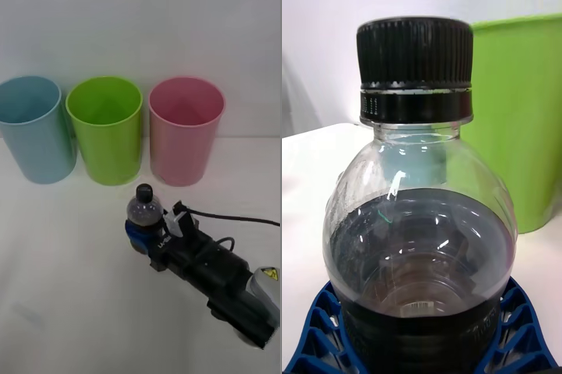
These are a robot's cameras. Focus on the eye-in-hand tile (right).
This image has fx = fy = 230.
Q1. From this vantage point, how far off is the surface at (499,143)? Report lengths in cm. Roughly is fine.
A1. 23 cm

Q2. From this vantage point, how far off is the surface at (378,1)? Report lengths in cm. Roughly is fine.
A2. 49 cm

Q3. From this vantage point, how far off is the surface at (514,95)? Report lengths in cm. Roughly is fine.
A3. 20 cm

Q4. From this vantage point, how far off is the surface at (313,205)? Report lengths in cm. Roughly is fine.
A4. 38 cm

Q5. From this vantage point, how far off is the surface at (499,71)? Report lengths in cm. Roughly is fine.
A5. 19 cm

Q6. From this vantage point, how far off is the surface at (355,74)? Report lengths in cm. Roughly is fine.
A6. 67 cm

